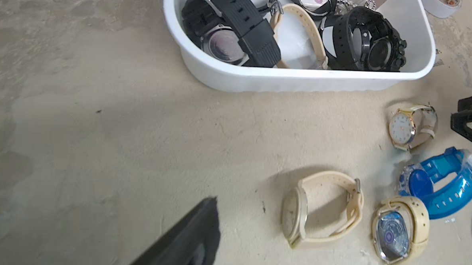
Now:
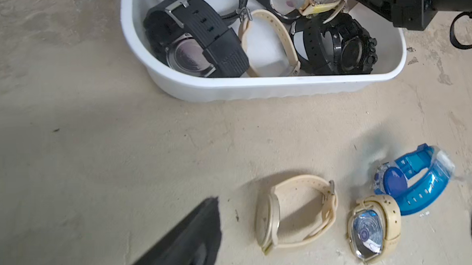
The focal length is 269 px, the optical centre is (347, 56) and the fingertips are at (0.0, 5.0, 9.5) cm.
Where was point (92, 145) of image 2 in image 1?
[130, 127]
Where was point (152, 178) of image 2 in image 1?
[184, 164]
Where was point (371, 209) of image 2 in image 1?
[396, 211]
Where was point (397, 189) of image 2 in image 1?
[422, 192]
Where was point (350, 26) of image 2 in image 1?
[380, 25]
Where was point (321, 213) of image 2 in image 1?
[346, 210]
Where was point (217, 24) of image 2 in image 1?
[252, 15]
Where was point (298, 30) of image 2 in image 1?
[328, 25]
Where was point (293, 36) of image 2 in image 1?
[322, 32]
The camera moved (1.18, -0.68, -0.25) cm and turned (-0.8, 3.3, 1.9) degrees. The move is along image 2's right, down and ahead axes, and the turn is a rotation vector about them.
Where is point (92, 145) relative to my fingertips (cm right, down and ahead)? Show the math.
In image 1: (130, 127)
Lens distortion: small
Without the rotation = (130, 127) rotated by (0.8, -3.3, -1.9) degrees = (107, 134)
Disparity in x = 107 − 92 = 15 px
Pixels from centre = 107 − 347 = -240 px
Depth = (focal length × move right − pixels from centre × move ahead) / disparity = (269 × 1.18 − (-240) × (-0.25)) / 15 = (317.42 − 60) / 15 = 257.42 / 15 = 17.2 cm
Right of the camera ≈ -16.4 cm
Down from the camera ≈ 5.3 cm
Offset = (right, down, depth) − fingertips = (-16.4, 5.3, 17.2) − (0.0, 5.0, 9.5) = (-16.4, 0.3, 7.7) cm
Between the fingers? no
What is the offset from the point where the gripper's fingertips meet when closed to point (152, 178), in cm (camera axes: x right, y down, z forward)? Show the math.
In image 1: (184, 164)
Lens distortion: small
Without the rotation = (184, 164) rotated by (0.8, -3.3, -1.9) degrees = (167, 169)
Disparity in x = 167 − 152 = 15 px
Pixels from centre = 167 − 347 = -180 px
Depth = (focal length × move right − pixels from centre × move ahead) / disparity = (269 × 1.18 − (-180) × (-0.25)) / 15 = (317.42 − 45) / 15 = 272.42 / 15 = 18.2 cm
Right of the camera ≈ -13.3 cm
Down from the camera ≈ 7.8 cm
Offset = (right, down, depth) − fingertips = (-13.3, 7.8, 18.2) − (0.0, 5.0, 9.5) = (-13.3, 2.8, 8.7) cm
Between the fingers? no
